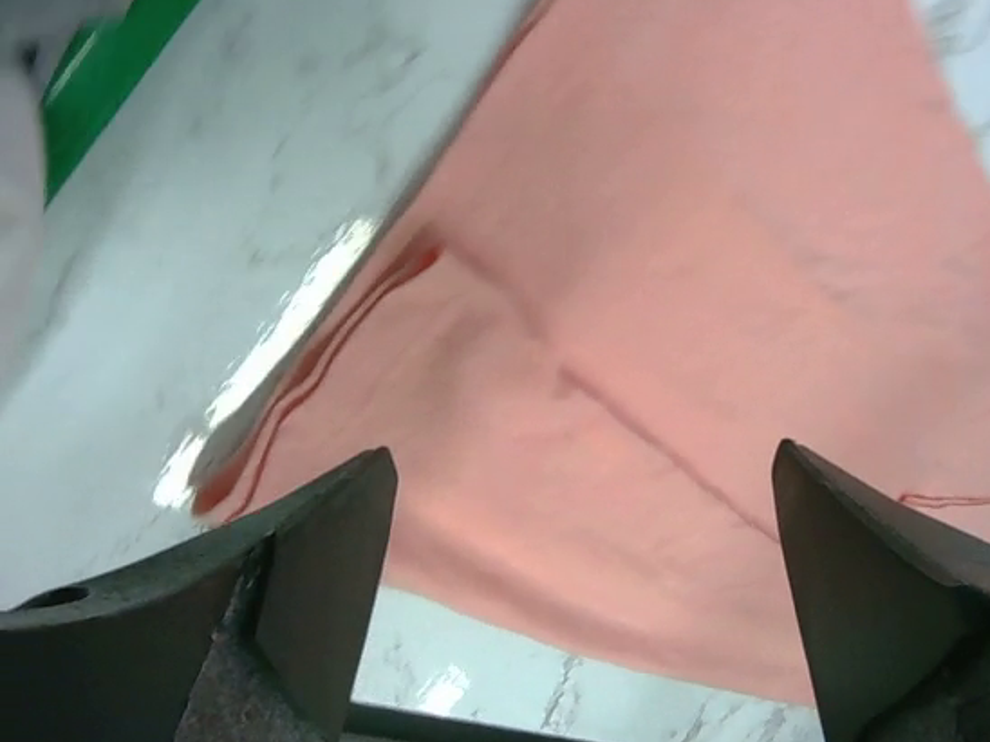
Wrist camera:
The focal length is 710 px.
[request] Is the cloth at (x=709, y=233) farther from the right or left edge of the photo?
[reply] Left.
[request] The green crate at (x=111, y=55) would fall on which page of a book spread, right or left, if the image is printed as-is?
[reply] Left.
